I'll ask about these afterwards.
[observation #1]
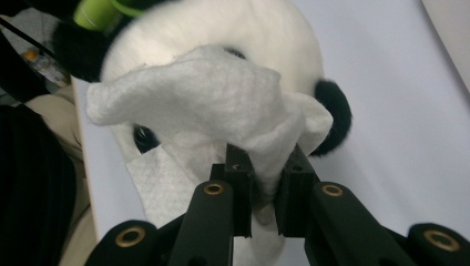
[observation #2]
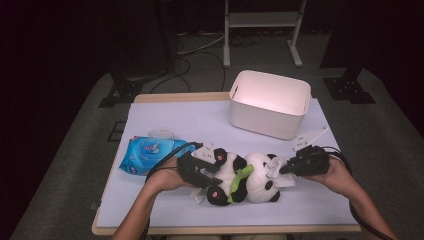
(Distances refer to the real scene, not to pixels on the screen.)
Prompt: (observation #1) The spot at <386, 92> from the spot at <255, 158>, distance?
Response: 17.9 centimetres

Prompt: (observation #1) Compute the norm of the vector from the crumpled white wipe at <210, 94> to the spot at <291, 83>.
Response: Close to 5.6 centimetres.

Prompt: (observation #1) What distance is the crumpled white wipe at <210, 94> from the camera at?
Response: About 7.2 centimetres.

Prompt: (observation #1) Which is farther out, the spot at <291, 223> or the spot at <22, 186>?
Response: The spot at <22, 186>, by depth.

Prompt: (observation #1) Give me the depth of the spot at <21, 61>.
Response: 45.6 centimetres, roughly.

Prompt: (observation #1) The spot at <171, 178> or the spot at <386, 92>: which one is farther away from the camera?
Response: I'd go with the spot at <386, 92>.

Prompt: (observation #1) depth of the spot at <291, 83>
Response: About 11.5 centimetres from the camera.

